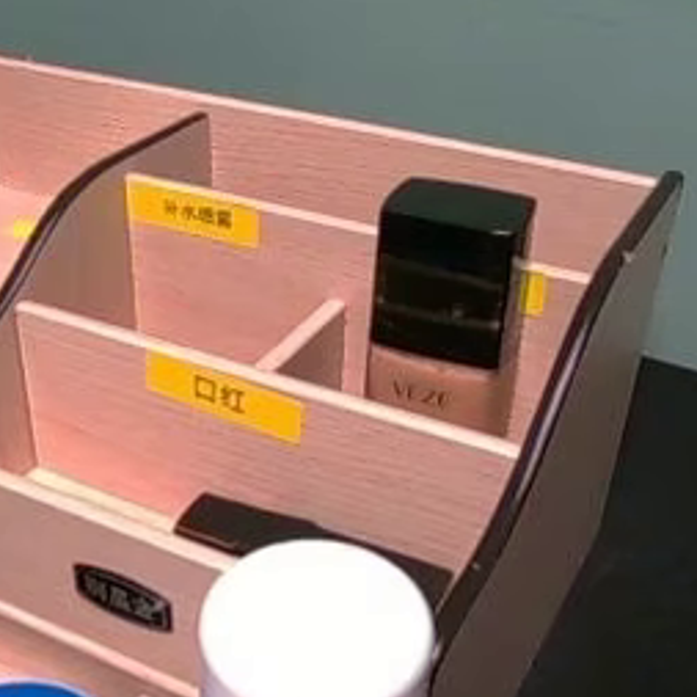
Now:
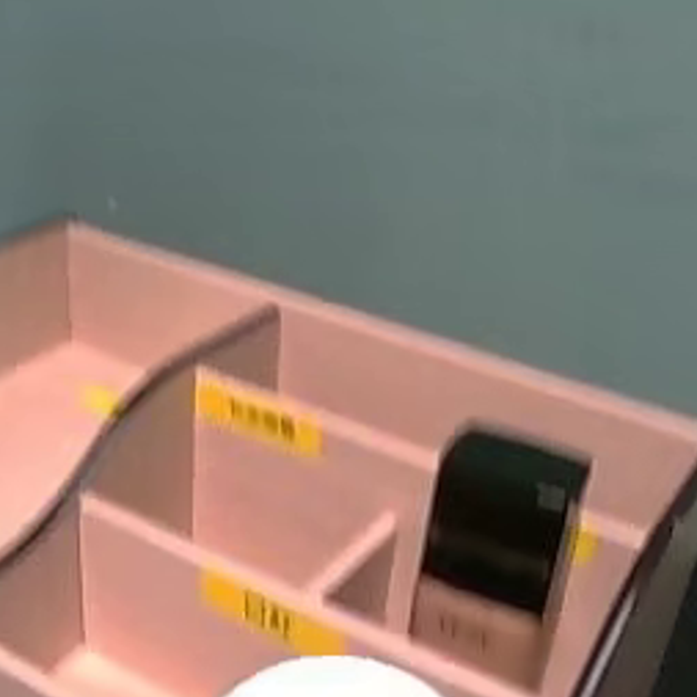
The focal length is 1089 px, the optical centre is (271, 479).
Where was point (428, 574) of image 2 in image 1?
[379, 342]
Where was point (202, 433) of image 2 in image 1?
[138, 235]
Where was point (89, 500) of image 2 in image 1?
[25, 303]
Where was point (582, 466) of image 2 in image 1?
[526, 204]
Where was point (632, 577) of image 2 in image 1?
[583, 308]
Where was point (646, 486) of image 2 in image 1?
[592, 234]
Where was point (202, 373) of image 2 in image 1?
[133, 178]
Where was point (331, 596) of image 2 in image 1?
[283, 369]
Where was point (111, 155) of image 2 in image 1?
[24, 10]
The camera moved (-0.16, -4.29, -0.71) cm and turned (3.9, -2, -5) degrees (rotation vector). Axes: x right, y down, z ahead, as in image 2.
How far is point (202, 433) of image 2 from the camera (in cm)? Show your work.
Match in image 1: (138, 235)
Lens distortion: small
Without the rotation = (138, 235) rotated by (-3.9, 2, 5) degrees = (196, 304)
Shift in y = 304 - 433 = -129 px
Pixels from centre = 304 - 479 = -175 px
Depth = (focal length · move down - pixels from centre · move ahead) / shift = (1089 · (-4.29) - (-175) · (-0.71)) / (-129) = (-4671.81 - 124.25) / (-129) = -4796.06 / (-129) = 37.2 cm
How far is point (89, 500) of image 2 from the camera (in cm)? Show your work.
Match in image 1: (25, 303)
Lens distortion: small
Without the rotation = (25, 303) rotated by (-3.9, 2, 5) degrees = (79, 361)
Shift in y = 361 - 500 = -139 px
Pixels from centre = 361 - 479 = -118 px
Depth = (focal length · move down - pixels from centre · move ahead) / shift = (1089 · (-4.29) - (-118) · (-0.71)) / (-139) = (-4671.81 - 83.78) / (-139) = -4755.59 / (-139) = 34.2 cm
